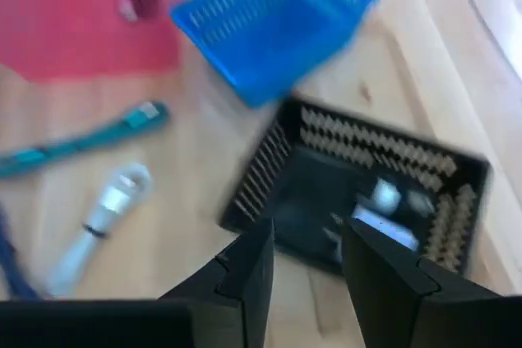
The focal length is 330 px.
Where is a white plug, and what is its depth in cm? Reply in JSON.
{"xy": [127, 189], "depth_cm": 26.6}
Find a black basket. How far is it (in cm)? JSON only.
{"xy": [322, 149], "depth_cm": 27.6}
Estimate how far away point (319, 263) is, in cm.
21.2
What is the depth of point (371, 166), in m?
0.241
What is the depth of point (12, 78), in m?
0.343
